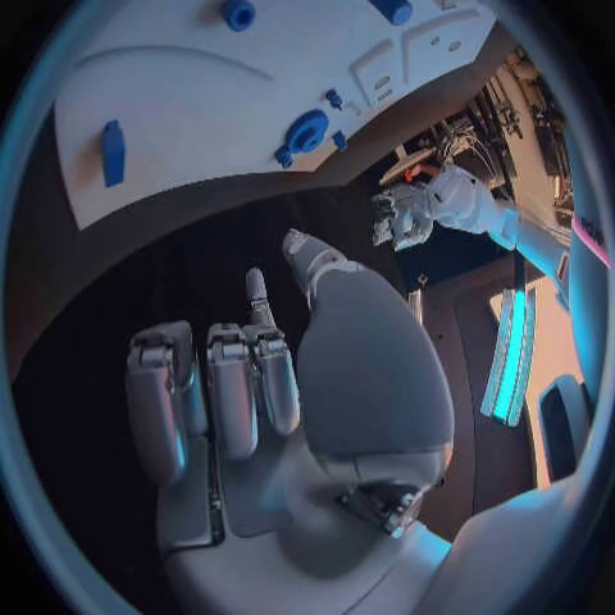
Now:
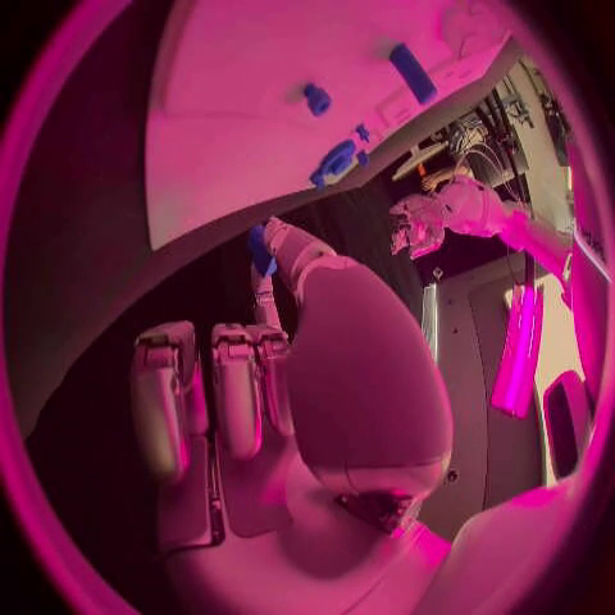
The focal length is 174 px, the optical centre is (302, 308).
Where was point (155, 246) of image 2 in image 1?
[82, 225]
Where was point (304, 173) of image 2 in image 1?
[267, 151]
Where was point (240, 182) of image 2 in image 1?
[175, 147]
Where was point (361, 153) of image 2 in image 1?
[338, 134]
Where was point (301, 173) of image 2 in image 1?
[262, 146]
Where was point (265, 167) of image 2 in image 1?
[207, 129]
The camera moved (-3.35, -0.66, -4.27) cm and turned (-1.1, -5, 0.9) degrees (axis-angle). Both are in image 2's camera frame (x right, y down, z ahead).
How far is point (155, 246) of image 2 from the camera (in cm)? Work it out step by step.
In image 1: (82, 225)
Lens distortion: too large to triangulate
Depth ≈ 11.9 cm
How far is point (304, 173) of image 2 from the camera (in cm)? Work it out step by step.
In image 1: (267, 151)
Lens distortion: too large to triangulate
Depth ≈ 21.3 cm
